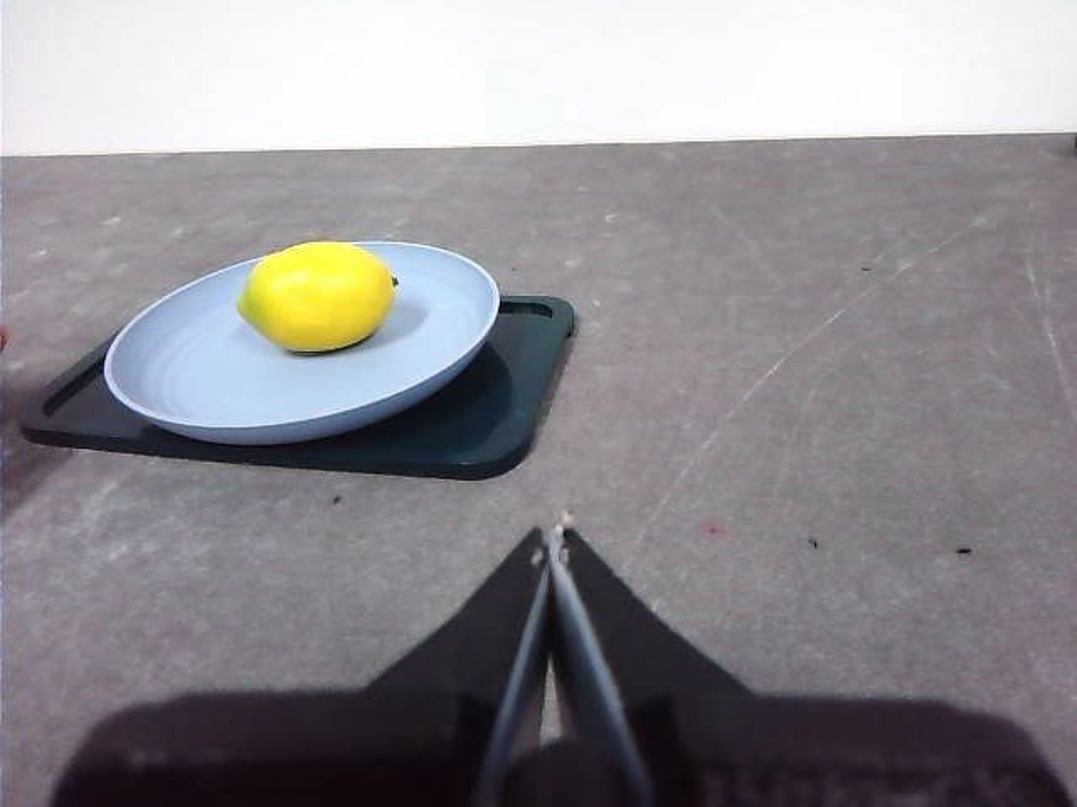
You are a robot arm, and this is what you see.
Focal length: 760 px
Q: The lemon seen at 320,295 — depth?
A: The lemon seen at 320,295 sits about 38.2 cm away.
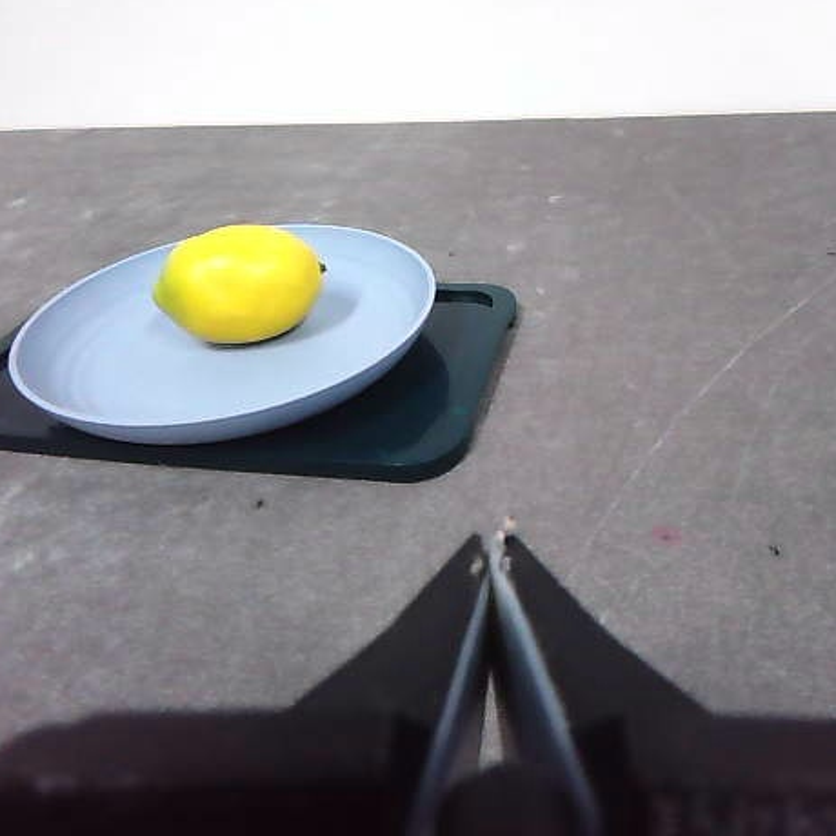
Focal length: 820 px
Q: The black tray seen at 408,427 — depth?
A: The black tray seen at 408,427 sits about 35.0 cm away.
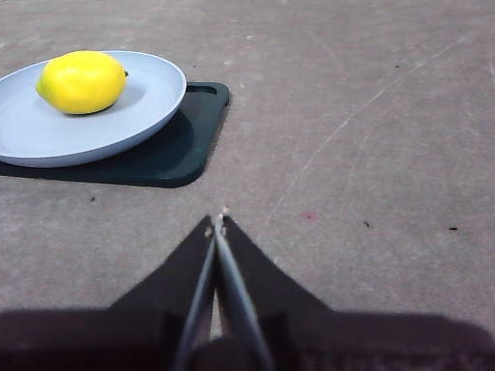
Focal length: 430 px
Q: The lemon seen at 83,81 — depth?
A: The lemon seen at 83,81 sits about 38.1 cm away.
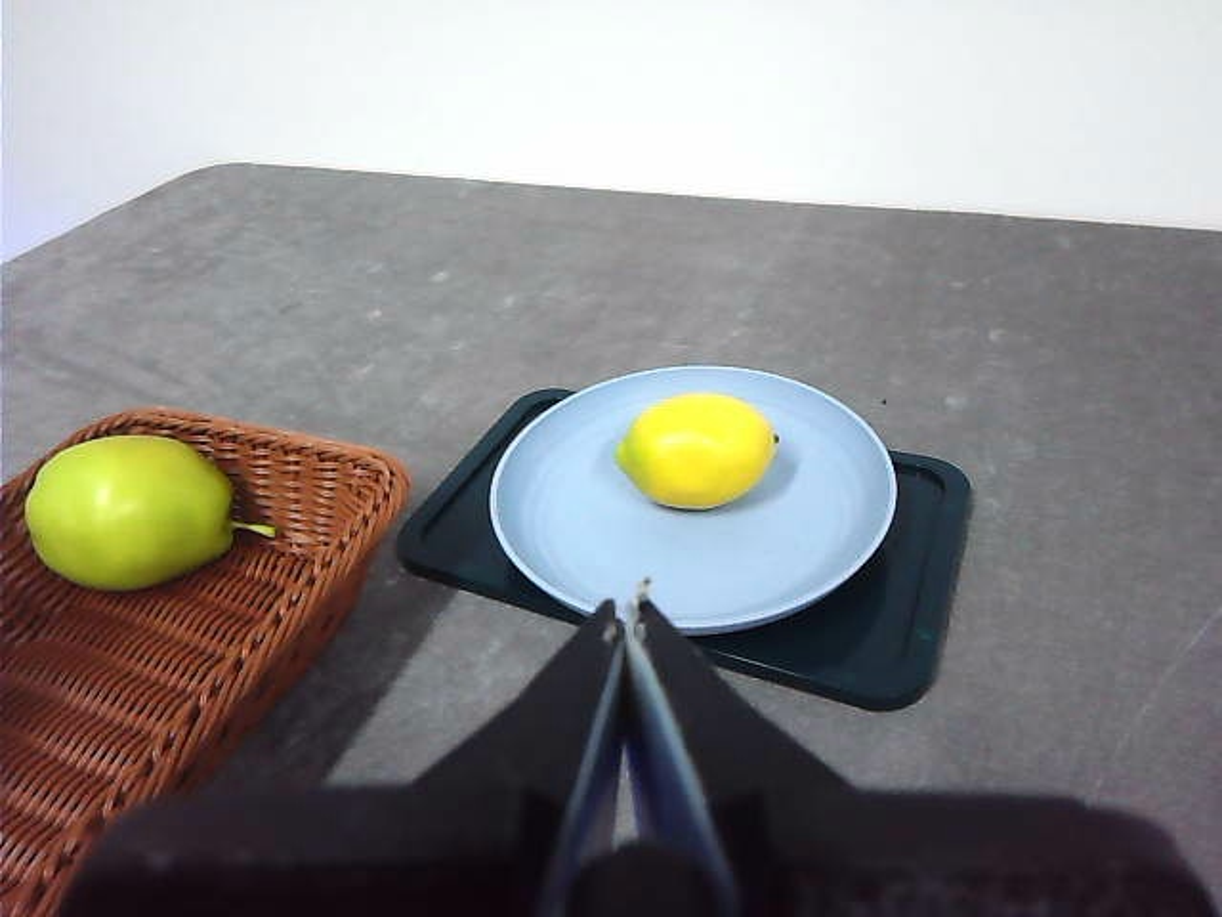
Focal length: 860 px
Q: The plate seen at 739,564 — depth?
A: The plate seen at 739,564 sits about 40.5 cm away.
